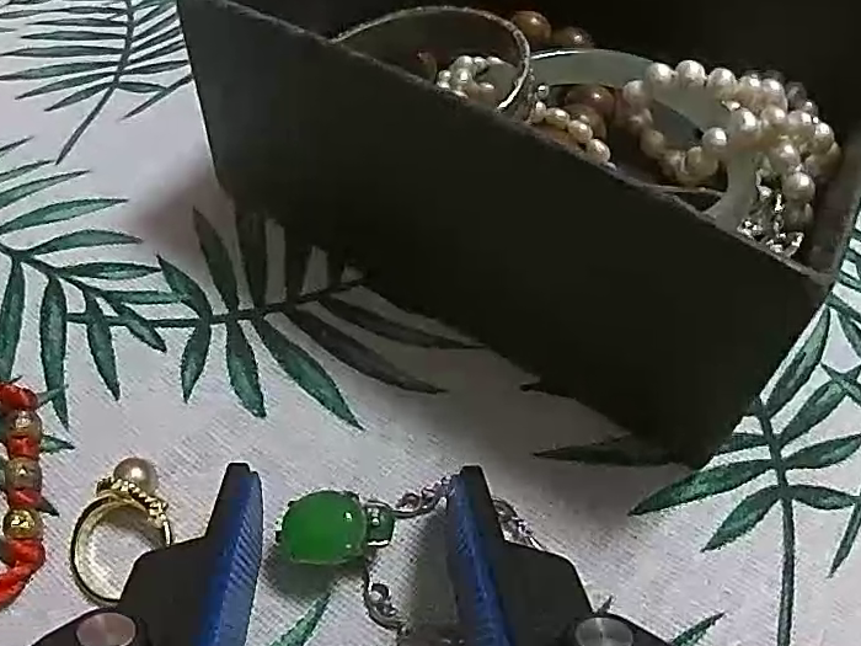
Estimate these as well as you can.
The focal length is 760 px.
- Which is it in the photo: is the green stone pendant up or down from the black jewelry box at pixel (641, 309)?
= down
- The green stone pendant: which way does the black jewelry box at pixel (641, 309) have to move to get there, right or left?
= left
